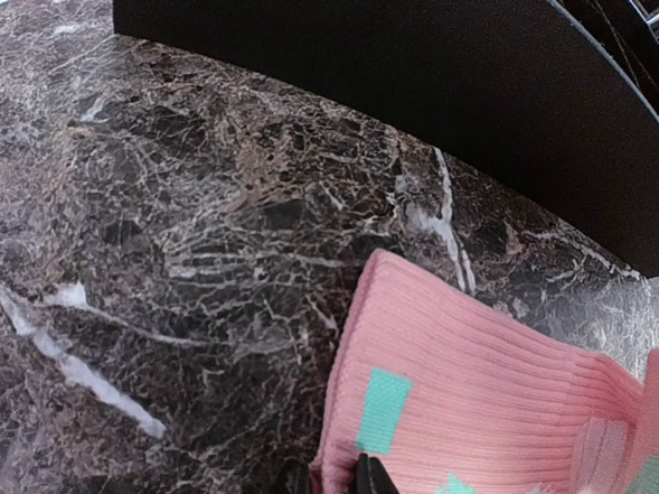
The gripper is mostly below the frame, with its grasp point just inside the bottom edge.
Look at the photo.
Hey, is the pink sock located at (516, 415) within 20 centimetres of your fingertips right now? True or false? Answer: true
